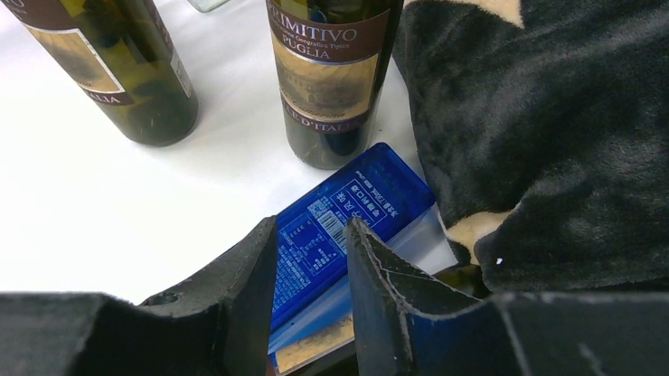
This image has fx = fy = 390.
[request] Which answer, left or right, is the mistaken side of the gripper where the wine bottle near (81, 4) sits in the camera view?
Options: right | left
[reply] right
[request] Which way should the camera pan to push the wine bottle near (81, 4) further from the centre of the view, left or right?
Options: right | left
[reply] right
